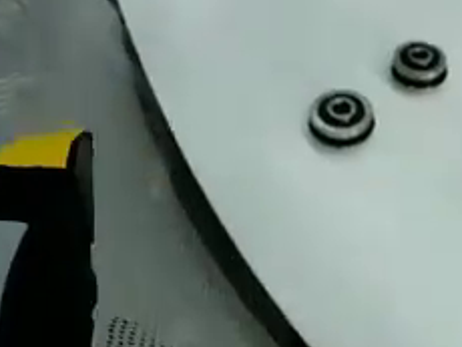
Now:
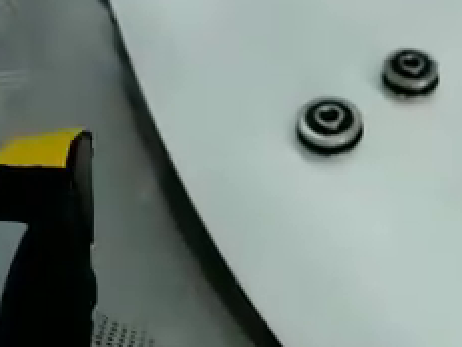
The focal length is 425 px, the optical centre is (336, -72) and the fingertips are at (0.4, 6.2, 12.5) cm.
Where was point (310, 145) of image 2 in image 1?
[322, 137]
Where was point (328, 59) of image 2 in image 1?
[336, 53]
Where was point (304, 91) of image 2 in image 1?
[315, 84]
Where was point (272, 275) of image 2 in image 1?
[287, 269]
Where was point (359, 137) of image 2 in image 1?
[371, 129]
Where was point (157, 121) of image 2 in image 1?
[168, 117]
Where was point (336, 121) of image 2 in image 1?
[348, 113]
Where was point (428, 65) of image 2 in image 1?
[437, 57]
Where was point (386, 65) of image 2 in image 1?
[396, 57]
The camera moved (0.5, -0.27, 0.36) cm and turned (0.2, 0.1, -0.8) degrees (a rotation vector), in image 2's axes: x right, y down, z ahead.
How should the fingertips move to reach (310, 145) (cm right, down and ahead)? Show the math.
Match in image 1: (322, 137)
Lens distortion: too large to triangulate
Depth: about 24.4 cm
Right of the camera: about -1.6 cm
Down from the camera: about 13.8 cm
Offset = (right, down, depth) - fingertips = (-1.6, 13.8, 24.4) - (0.4, 6.2, 12.5) = (-2.0, 7.6, 11.9) cm
If I closed now, would that point be between the fingertips? no
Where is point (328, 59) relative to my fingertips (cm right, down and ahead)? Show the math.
Match in image 1: (336, 53)
Lens distortion: small
Corrected for the turn = (336, 53) rotated by (-0.2, -0.1, 0.8) degrees = (334, 55)
Disparity in x = 334 - 328 = 6 px, too small to triangulate
Depth: about 33.8 cm
Right of the camera: about -0.7 cm
Down from the camera: about 10.8 cm
Offset = (right, down, depth) - fingertips = (-0.7, 10.8, 33.8) - (0.4, 6.2, 12.5) = (-1.1, 4.6, 21.3) cm
If I closed now, would that point be between the fingertips? no
